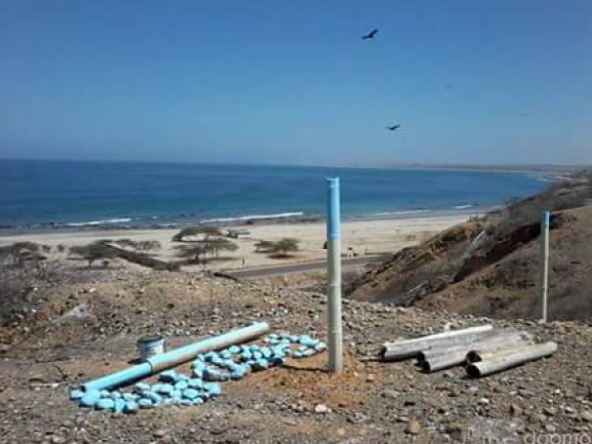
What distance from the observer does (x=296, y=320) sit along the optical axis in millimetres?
6930

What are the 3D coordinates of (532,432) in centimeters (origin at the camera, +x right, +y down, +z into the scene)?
(168, 149, 390)

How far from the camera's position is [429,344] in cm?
543

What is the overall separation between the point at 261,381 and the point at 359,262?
66.5 ft

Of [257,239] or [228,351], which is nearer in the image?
[228,351]

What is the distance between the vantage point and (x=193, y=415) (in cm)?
423

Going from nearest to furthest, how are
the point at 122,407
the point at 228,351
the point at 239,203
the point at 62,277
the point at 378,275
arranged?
1. the point at 122,407
2. the point at 228,351
3. the point at 62,277
4. the point at 378,275
5. the point at 239,203

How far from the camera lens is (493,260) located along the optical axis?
13.2 meters

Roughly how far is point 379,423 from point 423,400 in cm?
57

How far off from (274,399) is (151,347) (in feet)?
5.07

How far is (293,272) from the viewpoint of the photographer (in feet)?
73.9

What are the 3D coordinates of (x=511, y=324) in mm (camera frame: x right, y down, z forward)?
(2585, 1229, 6615)

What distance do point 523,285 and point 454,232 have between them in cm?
663

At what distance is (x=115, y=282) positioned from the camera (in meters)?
8.60

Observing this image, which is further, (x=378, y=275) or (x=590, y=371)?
(x=378, y=275)

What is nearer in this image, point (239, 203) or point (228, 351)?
point (228, 351)

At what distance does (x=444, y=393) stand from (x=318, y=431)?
1261mm

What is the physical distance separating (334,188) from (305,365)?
68.0 inches

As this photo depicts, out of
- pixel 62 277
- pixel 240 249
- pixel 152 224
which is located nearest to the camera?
pixel 62 277

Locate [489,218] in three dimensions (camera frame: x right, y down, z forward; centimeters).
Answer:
(652, -13, 1863)

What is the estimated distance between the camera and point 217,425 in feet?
13.2

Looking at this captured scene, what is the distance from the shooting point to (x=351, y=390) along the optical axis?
4663mm

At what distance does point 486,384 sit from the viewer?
4.73 meters
